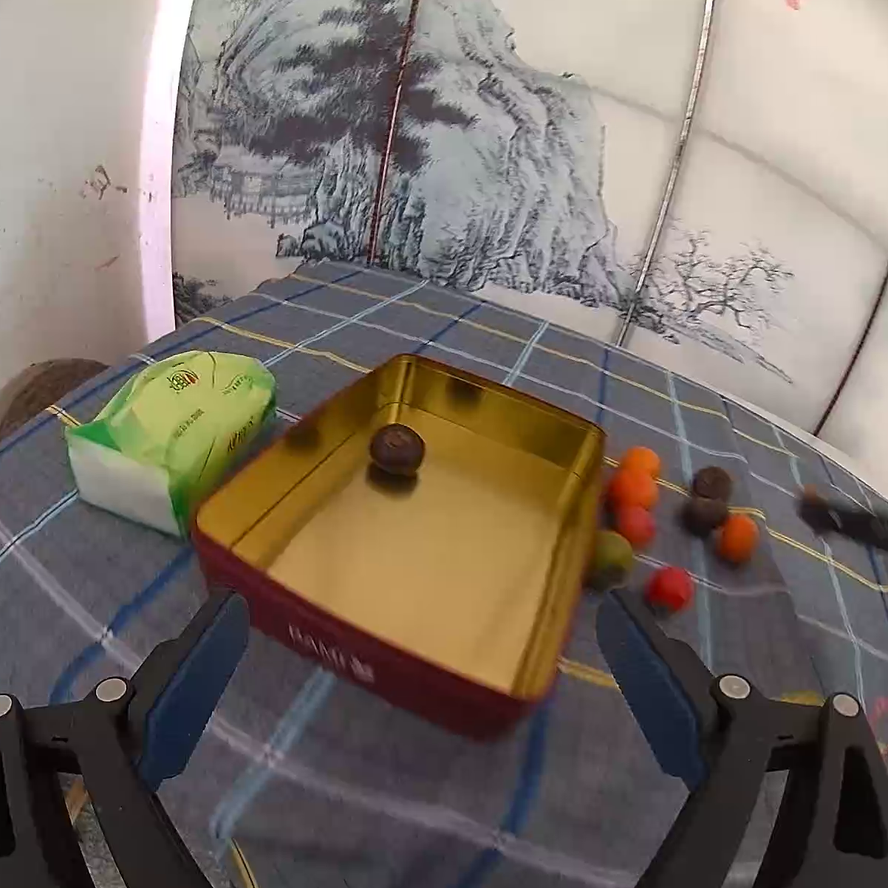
[request] If a tracker's offset is estimated x minus true x (rightward positive), and it put the estimate on the green plastic packet at (173,428) when the truth was the dark brown fruit at (395,448), is the offset positive or negative?
[reply] Negative
[request] To pan the camera from the dark brown fruit at (395,448) toward the small red tomato at (670,589), which way should it turn, right or left?
[reply] Right
[request] If this image were rotated a full 360 degrees, on which side of the small red tomato at (670,589) would the green plastic packet at (173,428) be, left or right?
[reply] Left
